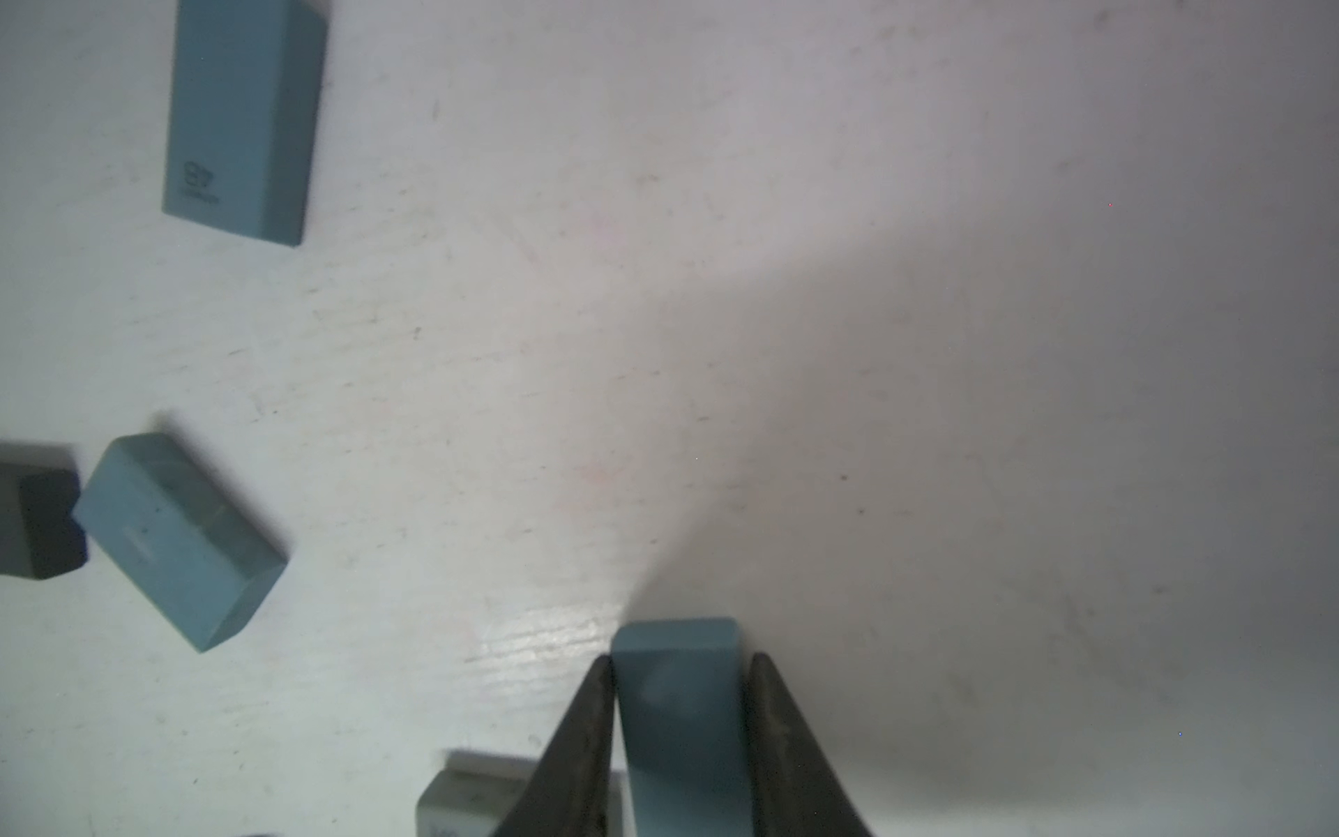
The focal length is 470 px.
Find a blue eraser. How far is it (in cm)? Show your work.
Position in the image: (676, 660)
Edges: (624, 734), (743, 726)
Span in the image = sqrt((743 - 624)**2 + (734 - 726)**2) = 119 px
True span ~ 2.2 cm
Depth = focal length * true span / span in the image = 470 * 2.2 / 119 = 8.7 cm
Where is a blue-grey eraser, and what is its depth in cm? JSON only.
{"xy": [248, 62], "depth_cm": 8.3}
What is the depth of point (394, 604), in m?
0.098
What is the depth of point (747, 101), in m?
0.076
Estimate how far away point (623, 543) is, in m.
0.088
